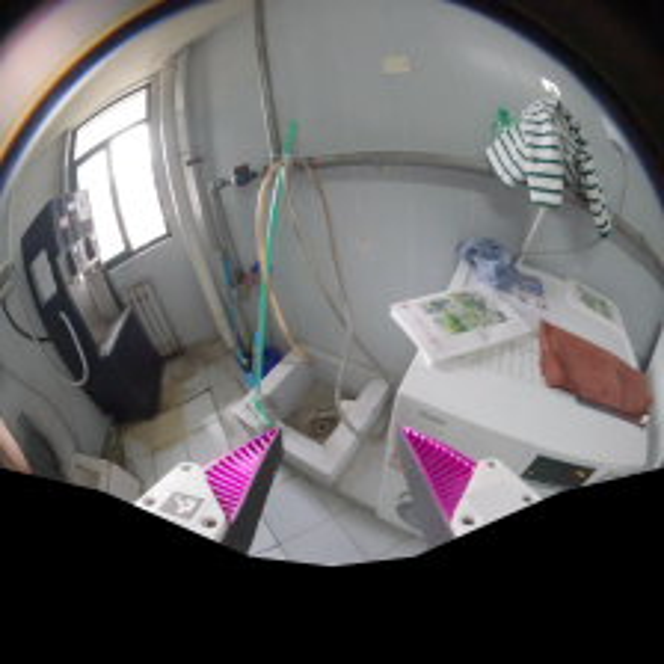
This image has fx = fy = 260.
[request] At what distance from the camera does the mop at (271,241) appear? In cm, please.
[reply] About 89.5 cm
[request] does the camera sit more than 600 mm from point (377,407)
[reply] Yes
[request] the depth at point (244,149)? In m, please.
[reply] About 0.967 m
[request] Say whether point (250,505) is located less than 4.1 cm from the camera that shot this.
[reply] No
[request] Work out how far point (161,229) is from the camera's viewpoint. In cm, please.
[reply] About 175.3 cm
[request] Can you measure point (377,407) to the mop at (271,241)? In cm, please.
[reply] About 84.0 cm
